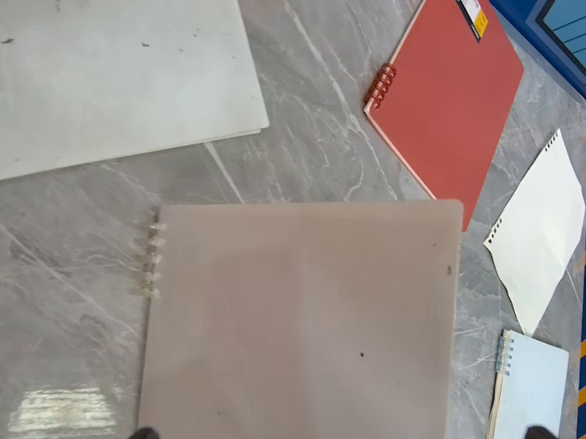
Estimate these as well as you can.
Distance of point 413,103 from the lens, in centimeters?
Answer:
37.2 cm
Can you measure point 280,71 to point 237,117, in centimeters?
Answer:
5.7 cm
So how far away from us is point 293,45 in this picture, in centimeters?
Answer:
30.8 cm
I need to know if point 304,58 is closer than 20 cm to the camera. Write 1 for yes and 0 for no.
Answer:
0
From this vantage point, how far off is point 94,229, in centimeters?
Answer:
23.4 cm
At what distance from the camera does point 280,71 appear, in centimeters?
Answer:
30.1 cm
